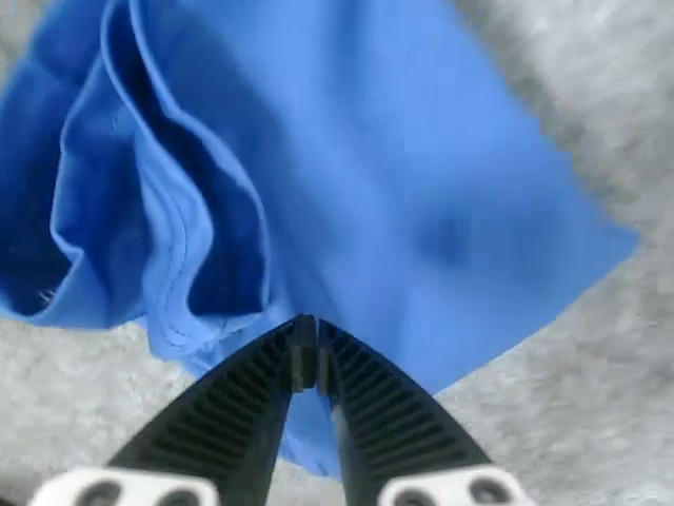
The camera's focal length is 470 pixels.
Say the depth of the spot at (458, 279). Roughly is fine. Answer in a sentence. Looking through the camera, the spot at (458, 279) is about 7 inches away.
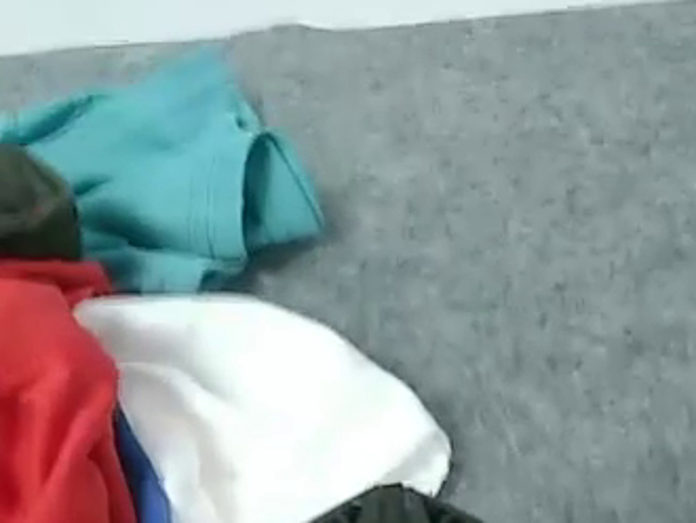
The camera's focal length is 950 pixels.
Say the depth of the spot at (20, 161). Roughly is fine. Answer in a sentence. Looking through the camera, the spot at (20, 161) is about 12 inches away.
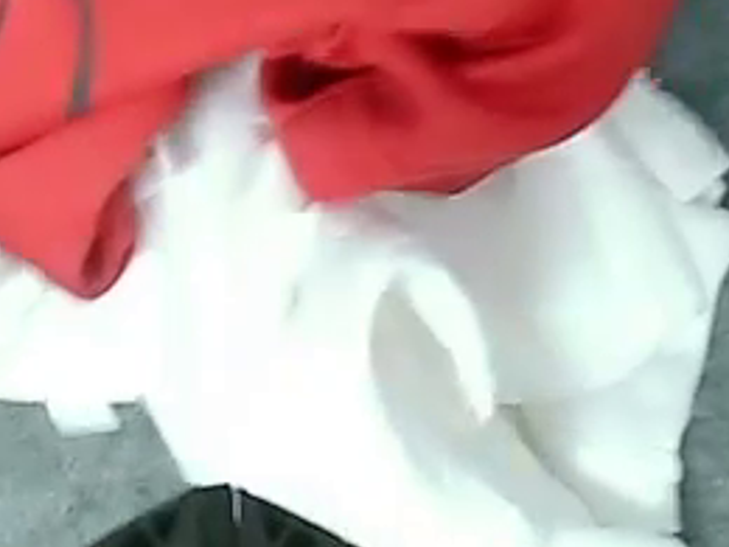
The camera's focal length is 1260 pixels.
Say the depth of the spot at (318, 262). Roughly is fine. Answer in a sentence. Looking through the camera, the spot at (318, 262) is about 8 inches away.
